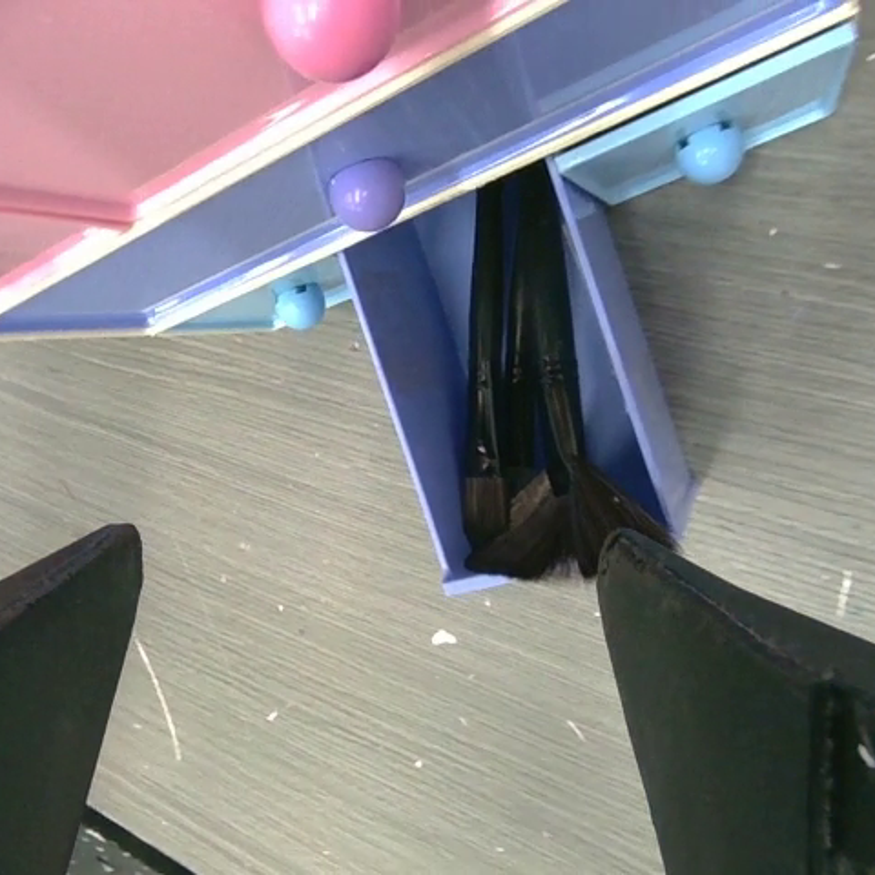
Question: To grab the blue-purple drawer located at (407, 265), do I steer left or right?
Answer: right

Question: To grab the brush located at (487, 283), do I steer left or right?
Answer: right

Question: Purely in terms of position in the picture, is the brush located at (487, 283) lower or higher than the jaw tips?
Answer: higher

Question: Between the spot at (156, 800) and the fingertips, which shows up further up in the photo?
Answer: the fingertips

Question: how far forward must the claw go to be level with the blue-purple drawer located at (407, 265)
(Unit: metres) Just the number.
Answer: 0.152

